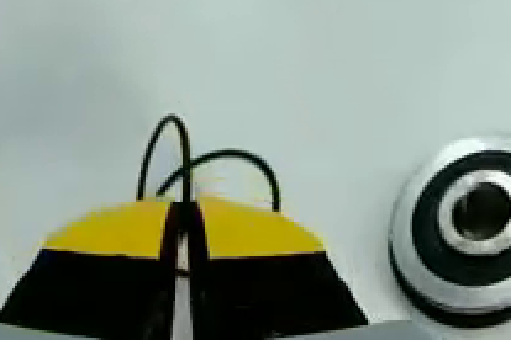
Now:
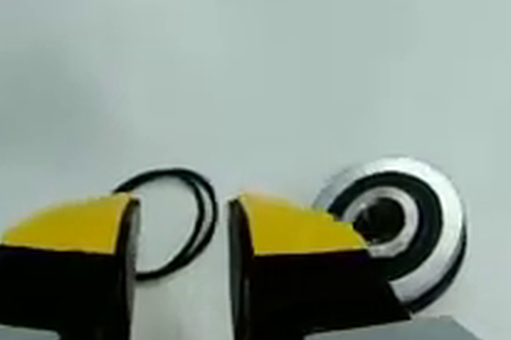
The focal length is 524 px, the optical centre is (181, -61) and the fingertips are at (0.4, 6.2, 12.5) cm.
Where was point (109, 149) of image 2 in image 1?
[143, 135]
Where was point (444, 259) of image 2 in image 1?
out of view
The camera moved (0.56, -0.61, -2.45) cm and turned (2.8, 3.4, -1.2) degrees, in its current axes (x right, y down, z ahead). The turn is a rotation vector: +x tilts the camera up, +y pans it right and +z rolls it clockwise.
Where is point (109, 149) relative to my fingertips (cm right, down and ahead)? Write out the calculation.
Same point in image 1: (143, 135)
Lens distortion: too large to triangulate
Depth ~ 20.0 cm
Right of the camera ~ -2.9 cm
Down from the camera ~ 8.6 cm
Offset = (right, down, depth) - fingertips = (-2.9, 8.6, 20.0) - (0.4, 6.2, 12.5) = (-3.3, 2.4, 7.5) cm
Would the fingertips close on that exact spot? no
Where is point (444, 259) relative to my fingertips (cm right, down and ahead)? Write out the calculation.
Same point in image 1: out of view, so can't triangulate
Depth ~ 9.4 cm
Right of the camera ~ 6.1 cm
Down from the camera ~ 7.5 cm
Offset = (right, down, depth) - fingertips = (6.1, 7.5, 9.4) - (0.4, 6.2, 12.5) = (5.7, 1.3, -3.1) cm
Would the fingertips close on that exact spot? no
